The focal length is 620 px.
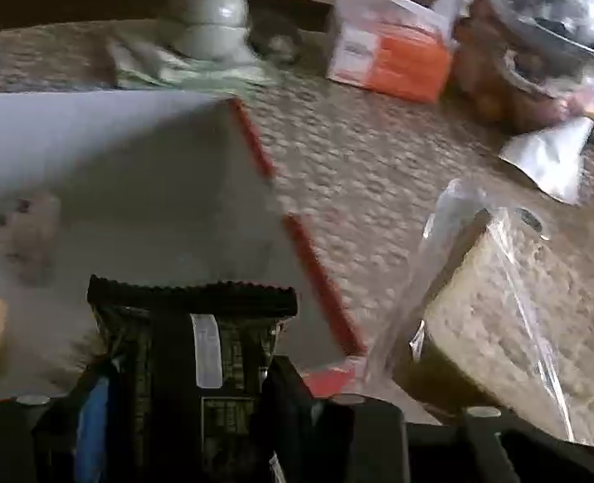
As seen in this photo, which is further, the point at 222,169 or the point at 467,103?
the point at 467,103

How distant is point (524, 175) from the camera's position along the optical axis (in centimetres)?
64.8

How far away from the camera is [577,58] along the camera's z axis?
2.127 feet

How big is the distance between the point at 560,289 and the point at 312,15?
68.53 inches

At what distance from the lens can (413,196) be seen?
561mm

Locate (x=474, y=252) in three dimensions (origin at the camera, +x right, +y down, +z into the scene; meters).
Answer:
(0.057, 0.004, 0.195)

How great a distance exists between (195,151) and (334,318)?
0.594 feet

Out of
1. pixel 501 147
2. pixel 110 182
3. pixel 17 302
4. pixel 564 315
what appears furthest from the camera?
pixel 501 147

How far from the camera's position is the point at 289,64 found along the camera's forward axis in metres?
0.680

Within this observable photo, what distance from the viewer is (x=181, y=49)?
23.71 inches

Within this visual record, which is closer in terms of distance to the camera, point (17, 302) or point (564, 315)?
point (564, 315)

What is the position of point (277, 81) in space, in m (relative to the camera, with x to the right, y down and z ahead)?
(-0.018, -0.169, 0.647)

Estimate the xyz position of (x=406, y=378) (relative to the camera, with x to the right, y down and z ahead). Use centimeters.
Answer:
(3.1, 3.8, 17.0)

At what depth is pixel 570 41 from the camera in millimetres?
620

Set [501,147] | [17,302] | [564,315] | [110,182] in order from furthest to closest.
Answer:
[501,147]
[110,182]
[17,302]
[564,315]

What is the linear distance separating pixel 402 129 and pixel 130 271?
1.163 feet

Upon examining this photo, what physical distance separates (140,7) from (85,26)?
123.3 centimetres

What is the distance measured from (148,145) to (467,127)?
418 millimetres

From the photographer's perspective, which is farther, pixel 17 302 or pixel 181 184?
pixel 181 184

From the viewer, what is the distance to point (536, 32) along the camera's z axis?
631 millimetres

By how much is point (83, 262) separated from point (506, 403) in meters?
0.311

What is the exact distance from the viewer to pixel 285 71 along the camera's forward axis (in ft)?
2.191

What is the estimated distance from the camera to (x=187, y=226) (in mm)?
447
